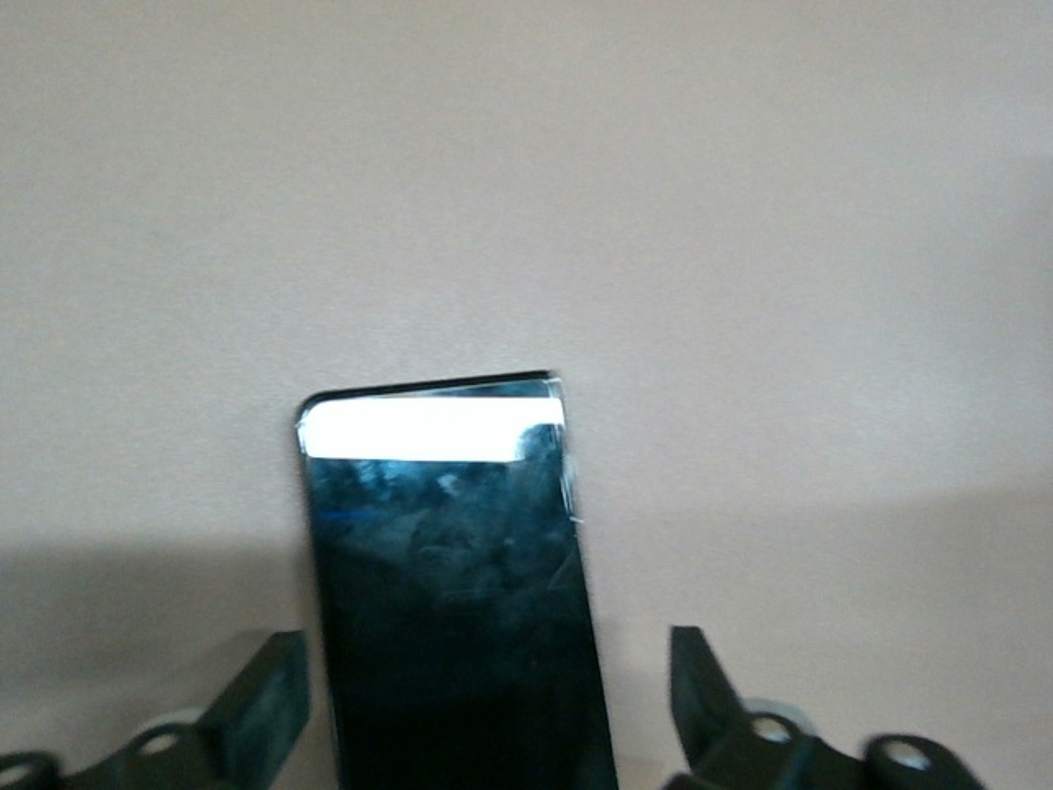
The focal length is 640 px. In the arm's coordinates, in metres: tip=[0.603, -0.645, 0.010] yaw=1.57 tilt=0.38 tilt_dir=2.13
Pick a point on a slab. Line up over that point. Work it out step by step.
Slab: pixel (489, 657)
Spot straight below the gripper: (483, 635)
Gap right in the image ≈ 0.002 m
Gap up in the image ≈ -0.006 m
Image right, in the arm's axes = (cos(yaw), sin(yaw)) = (cos(1.57), sin(1.57)) = (0.001, 1.000)
Image up, in the arm's axes = (-sin(yaw), cos(yaw)) = (-1.000, 0.001)
Move = gap right · image right + gap up · image up = 0.002 · (0.001, 1.000) + (-0.006) · (-1.000, 0.001) = (0.006, 0.002) m
Target = tip + move = (0.603, -0.645) + (0.006, 0.002) = (0.609, -0.643) m
Length of the move = √(0.006² + 0.002²) = 0.006 m
Lined up before the move (within 0.02 m)? 0.006 < 0.02, so yes
